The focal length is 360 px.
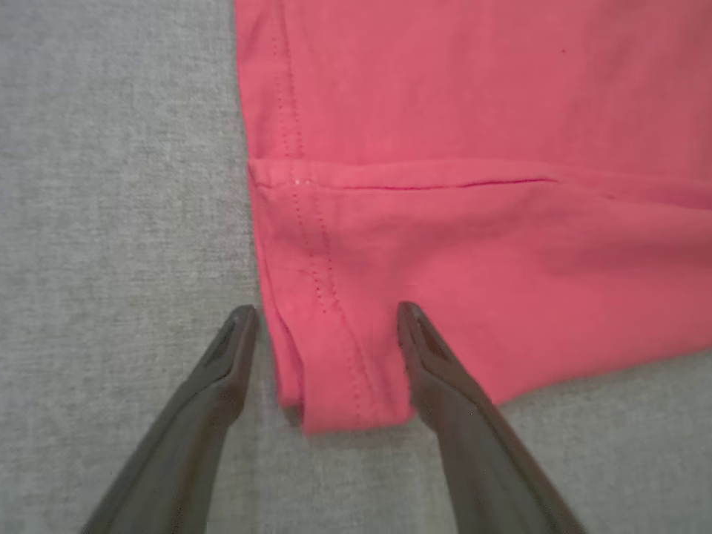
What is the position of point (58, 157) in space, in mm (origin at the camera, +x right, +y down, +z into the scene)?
(-82, -31, 93)

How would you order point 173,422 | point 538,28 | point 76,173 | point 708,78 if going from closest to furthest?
point 173,422
point 76,173
point 538,28
point 708,78

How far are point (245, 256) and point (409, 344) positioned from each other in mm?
50

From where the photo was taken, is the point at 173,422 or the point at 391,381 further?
the point at 391,381

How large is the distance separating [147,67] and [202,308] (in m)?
0.077

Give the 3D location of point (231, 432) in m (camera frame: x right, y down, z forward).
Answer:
(-0.032, 0.042, 0.089)

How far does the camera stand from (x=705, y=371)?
139 mm

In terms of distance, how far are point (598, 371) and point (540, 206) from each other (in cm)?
5.7

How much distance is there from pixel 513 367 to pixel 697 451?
0.089 m

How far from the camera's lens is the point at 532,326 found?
0.115 meters

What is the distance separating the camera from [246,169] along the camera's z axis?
0.349ft

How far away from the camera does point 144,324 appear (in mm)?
89

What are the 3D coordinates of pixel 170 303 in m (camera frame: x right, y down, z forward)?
(-0.049, 0.010, 0.091)

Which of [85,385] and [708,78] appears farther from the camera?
[708,78]

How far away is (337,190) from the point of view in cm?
10.6

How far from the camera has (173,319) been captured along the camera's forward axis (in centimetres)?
9.1

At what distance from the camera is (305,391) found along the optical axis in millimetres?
90

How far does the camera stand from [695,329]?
0.128m

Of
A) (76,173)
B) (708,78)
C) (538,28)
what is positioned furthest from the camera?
(708,78)

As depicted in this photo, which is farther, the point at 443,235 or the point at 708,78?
the point at 708,78

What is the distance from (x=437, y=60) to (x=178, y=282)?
118mm

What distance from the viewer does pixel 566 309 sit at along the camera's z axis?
0.392 ft

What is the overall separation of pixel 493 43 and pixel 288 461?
16.3 centimetres
